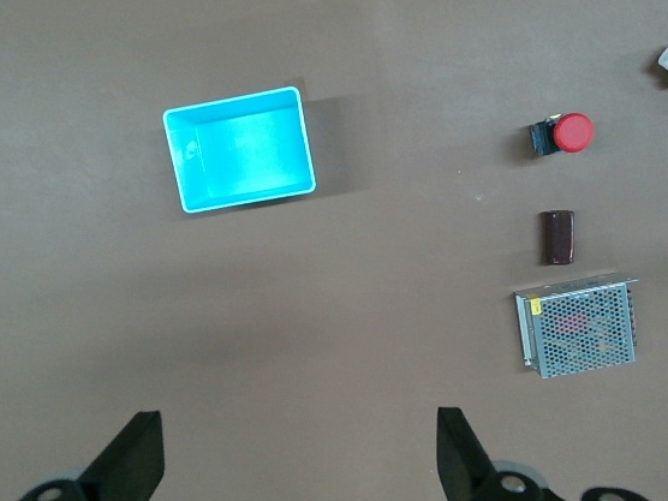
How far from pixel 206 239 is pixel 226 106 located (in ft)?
0.540

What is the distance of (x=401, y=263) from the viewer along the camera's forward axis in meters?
0.565

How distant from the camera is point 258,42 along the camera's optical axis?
0.525 metres

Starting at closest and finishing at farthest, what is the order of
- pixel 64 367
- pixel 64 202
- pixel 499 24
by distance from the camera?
1. pixel 499 24
2. pixel 64 202
3. pixel 64 367

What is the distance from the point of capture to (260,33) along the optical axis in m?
0.523

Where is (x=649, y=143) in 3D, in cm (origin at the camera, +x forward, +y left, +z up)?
(53.3, -36.4, 12.3)

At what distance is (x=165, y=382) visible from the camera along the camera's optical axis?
602 millimetres

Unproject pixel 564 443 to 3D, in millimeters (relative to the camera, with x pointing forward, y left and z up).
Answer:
(602, -297, -250)

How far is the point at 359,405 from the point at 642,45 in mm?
537

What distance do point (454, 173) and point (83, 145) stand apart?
443mm

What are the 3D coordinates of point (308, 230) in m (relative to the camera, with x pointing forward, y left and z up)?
(0.561, 0.031, 0.025)

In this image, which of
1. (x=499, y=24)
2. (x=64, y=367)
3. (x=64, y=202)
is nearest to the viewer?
(x=499, y=24)

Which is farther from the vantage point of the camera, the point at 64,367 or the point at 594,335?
the point at 64,367

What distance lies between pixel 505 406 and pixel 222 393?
0.362 meters

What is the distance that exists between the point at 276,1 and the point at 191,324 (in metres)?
0.397

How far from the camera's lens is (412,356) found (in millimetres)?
586

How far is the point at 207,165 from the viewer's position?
1.806 feet

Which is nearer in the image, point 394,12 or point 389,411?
point 394,12

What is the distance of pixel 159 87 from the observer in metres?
0.536

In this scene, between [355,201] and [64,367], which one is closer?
[355,201]

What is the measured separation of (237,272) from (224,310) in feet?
0.173

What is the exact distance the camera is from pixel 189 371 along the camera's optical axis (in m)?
0.598

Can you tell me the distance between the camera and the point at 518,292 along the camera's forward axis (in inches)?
22.32
